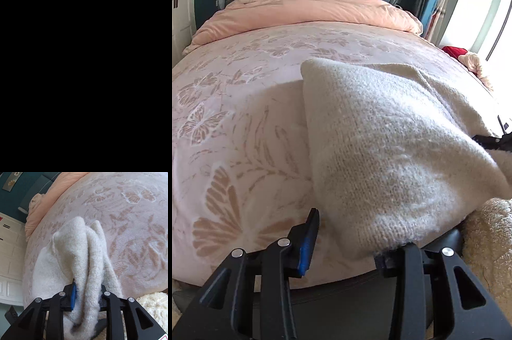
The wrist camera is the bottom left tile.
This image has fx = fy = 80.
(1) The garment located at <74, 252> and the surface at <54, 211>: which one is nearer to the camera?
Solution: In the depth comparison of the garment located at <74, 252> and the surface at <54, 211>, the closer one is the garment located at <74, 252>.
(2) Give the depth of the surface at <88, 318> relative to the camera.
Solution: The depth of the surface at <88, 318> is 7.4 cm.
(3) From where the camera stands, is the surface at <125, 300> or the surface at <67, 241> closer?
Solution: Comparing the surface at <125, 300> with the surface at <67, 241>, the nearer to the camera is the surface at <125, 300>.
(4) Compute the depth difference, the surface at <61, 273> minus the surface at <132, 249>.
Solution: The extra depth of the surface at <61, 273> over the surface at <132, 249> is 3.7 cm.
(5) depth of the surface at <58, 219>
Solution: From where the picture was taken, the surface at <58, 219> is about 42.5 cm away.
